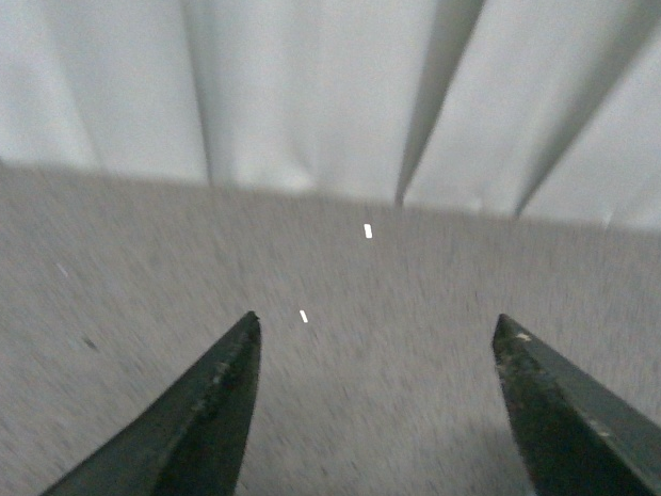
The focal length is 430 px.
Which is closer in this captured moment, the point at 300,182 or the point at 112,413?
the point at 112,413

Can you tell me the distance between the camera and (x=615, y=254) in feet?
1.42

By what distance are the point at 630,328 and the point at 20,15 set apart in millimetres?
553

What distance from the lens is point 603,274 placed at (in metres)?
0.41

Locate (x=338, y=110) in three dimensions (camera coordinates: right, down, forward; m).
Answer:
(0.007, -0.114, 0.354)

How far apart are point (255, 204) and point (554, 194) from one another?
29.2 centimetres

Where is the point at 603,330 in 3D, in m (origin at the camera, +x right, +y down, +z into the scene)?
(0.237, 0.071, 0.363)

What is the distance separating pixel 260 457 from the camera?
261 mm

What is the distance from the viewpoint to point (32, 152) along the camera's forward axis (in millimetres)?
412

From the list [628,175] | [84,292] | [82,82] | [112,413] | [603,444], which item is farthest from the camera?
[628,175]

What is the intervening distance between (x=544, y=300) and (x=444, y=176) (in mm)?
144

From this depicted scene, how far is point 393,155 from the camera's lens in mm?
385

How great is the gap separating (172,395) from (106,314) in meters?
0.28

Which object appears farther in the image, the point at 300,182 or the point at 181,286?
the point at 300,182

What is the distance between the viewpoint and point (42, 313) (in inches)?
12.13

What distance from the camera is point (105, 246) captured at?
356 mm

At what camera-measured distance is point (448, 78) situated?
0.33 m

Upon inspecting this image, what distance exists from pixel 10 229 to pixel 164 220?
4.87 inches

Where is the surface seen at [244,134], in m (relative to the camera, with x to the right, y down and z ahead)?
(-0.079, -0.103, 0.391)

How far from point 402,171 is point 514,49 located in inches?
5.32

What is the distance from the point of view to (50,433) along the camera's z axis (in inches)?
10.05

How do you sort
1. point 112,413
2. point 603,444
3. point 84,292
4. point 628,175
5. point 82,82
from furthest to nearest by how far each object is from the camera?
point 628,175
point 82,82
point 84,292
point 112,413
point 603,444

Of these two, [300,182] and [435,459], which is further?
[300,182]
